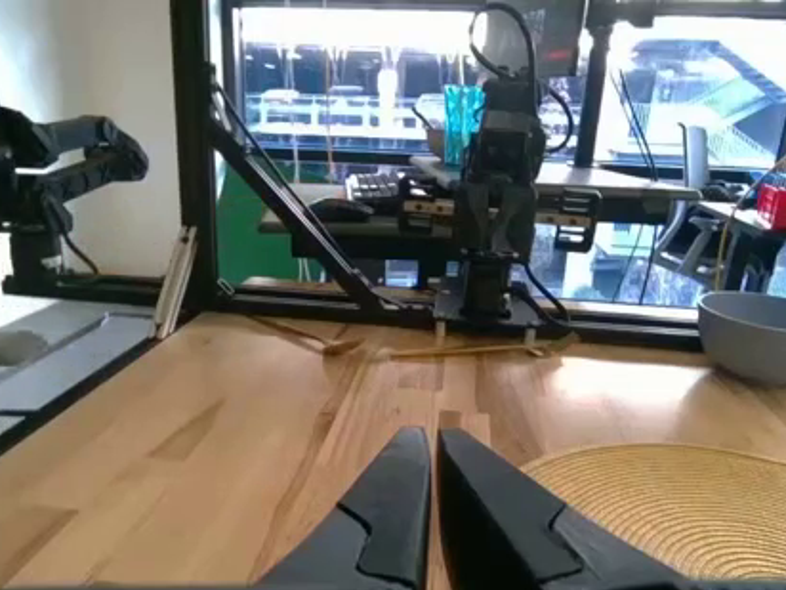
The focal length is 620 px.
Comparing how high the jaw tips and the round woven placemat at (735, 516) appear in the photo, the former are higher.
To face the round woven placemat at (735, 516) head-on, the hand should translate 0.227 m to the right and 0.194 m down.
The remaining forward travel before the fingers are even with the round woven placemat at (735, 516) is 0.249 m.
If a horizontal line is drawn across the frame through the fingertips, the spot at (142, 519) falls below it.
